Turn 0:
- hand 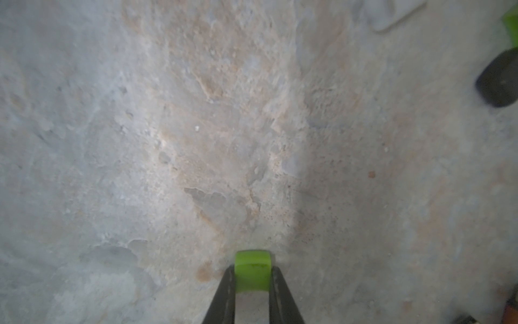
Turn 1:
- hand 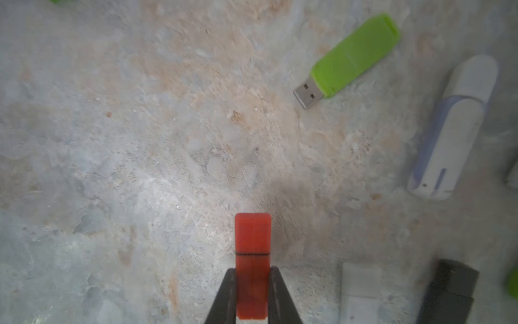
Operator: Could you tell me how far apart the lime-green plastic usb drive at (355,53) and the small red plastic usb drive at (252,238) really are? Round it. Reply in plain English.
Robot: About 10 cm.
